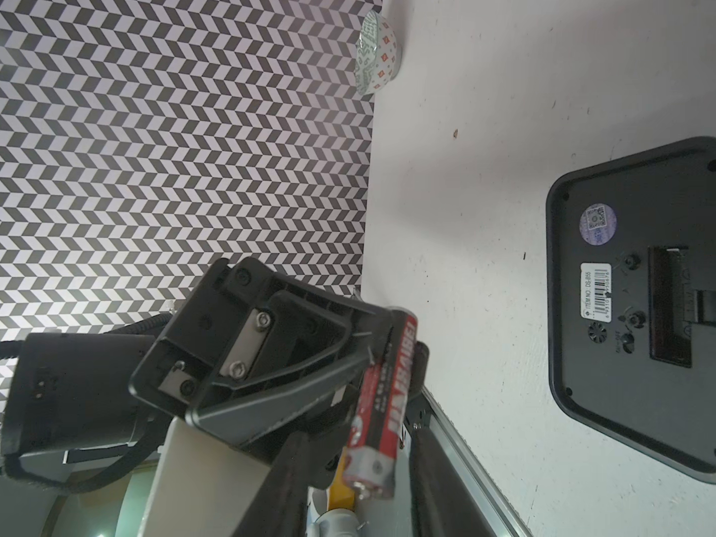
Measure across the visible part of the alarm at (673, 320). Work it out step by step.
Actual span ~ 14.9 cm
Endpoints: (673, 143), (673, 467)
Span in pixels = 467 - 143 = 324 px
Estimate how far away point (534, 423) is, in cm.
27.8
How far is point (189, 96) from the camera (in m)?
0.590
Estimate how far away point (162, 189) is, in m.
0.617
